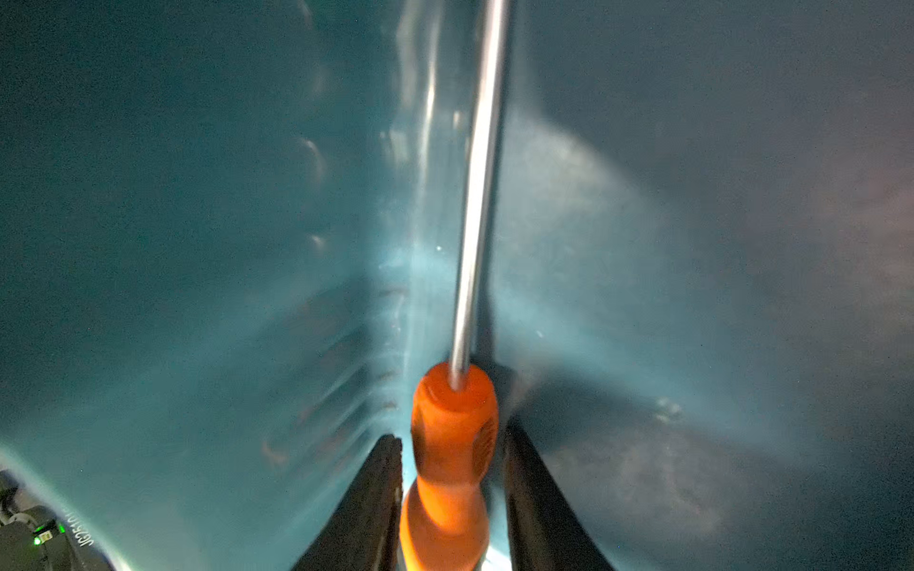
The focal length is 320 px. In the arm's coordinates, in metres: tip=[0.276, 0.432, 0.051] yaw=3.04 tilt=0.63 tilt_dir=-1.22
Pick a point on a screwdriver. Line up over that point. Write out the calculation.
Screwdriver: at (467, 276)
Going straight down, the gripper lands at: (452, 459)
Error right in the picture ≈ 0.010 m
Error up in the picture ≈ 0.048 m
Picture right, in the arm's axes = (cos(yaw), sin(yaw)) = (cos(3.04), sin(3.04)) = (-0.995, 0.101)
Picture up, in the arm's axes = (-sin(yaw), cos(yaw)) = (-0.101, -0.995)
Move = error right × picture right + error up × picture up = 0.010 × (-0.995, 0.101) + 0.048 × (-0.101, -0.995) = (-0.015, -0.047) m
Goal = tip + move = (0.276, 0.432) + (-0.015, -0.047) = (0.261, 0.385) m
Length of the move = √((-0.015)² + (-0.047)²) = 0.049 m
Lined up already (within 0.02 m)? 0.049 ≥ 0.02, so no
